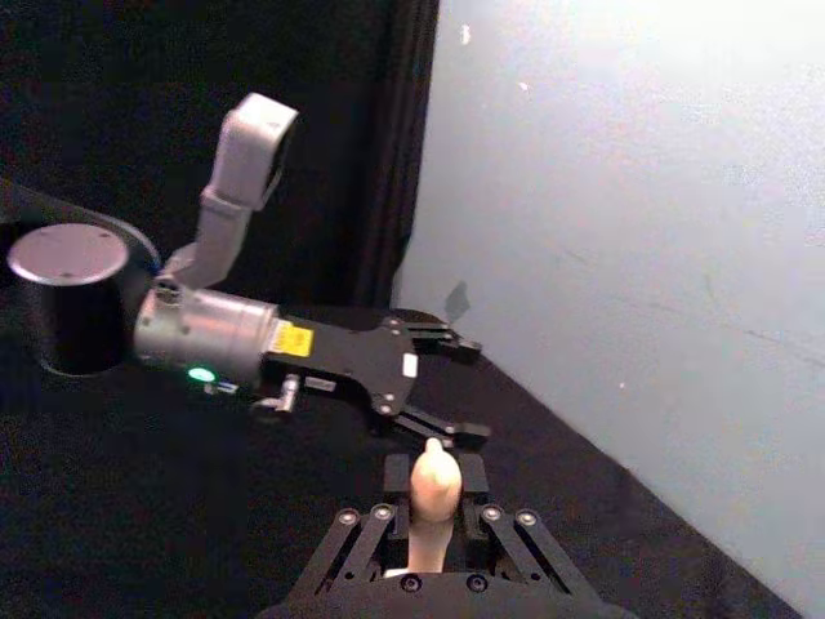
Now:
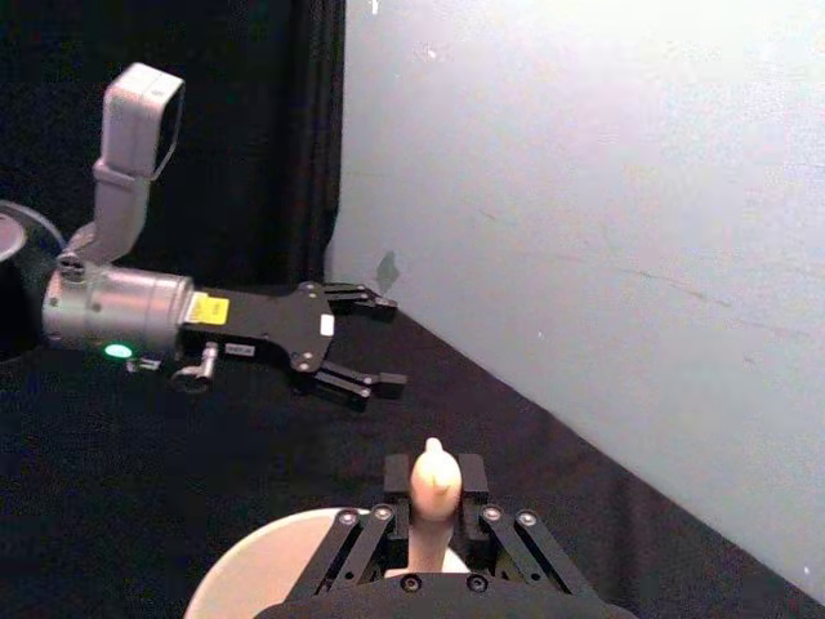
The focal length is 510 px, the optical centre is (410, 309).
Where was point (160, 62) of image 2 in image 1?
[254, 85]
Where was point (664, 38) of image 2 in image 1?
[795, 77]
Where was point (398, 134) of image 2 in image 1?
[481, 165]
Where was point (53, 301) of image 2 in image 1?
[146, 320]
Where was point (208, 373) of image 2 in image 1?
[288, 407]
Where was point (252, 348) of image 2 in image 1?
[332, 384]
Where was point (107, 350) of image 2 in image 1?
[191, 372]
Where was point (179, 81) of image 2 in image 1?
[293, 113]
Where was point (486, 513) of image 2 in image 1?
on the gripper
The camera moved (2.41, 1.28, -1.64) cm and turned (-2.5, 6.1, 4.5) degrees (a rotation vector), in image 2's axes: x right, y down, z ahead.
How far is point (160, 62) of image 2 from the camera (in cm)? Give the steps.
Same point in image 1: (254, 85)
Lens distortion: small
With the camera's turn undone = (254, 85) rotated by (2.5, -6.1, -4.5) degrees = (169, 64)
Shift in x = 169 - 160 = 9 px, too small to triangulate
Depth ≈ 79.8 cm
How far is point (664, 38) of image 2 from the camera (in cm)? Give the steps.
Same point in image 1: (795, 77)
Lens distortion: small
With the camera's turn undone = (795, 77) rotated by (2.5, -6.1, -4.5) degrees = (704, 40)
Shift in x = 704 - 664 = 40 px
Pixels from centre = 704 - 410 = 294 px
Depth = (focal length · move right - pixels from centre · move ahead) / shift = (510 · 2.41 - 294 · (-1.64)) / 40 = (1229.1 - (-482.16)) / 40 = 1711.26 / 40 = 42.8 cm
